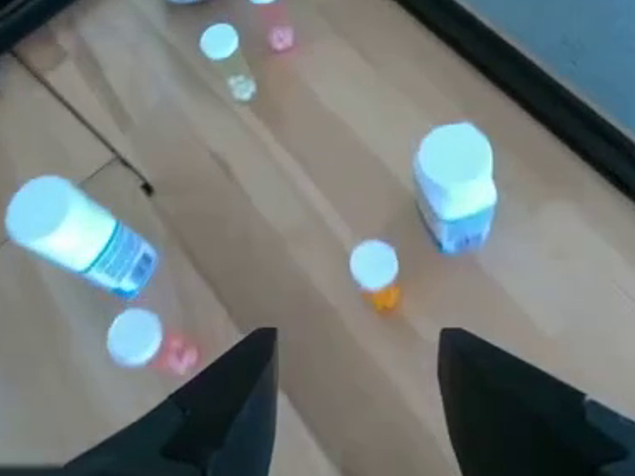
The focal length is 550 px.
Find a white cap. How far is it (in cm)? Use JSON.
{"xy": [372, 264], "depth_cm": 30.8}
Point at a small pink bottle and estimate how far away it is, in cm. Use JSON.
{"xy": [277, 19], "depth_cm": 42.8}
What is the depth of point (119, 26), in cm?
50.6
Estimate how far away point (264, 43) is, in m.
0.461
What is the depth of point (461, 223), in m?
0.319
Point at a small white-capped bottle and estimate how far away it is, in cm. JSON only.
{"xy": [455, 157], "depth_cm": 29.4}
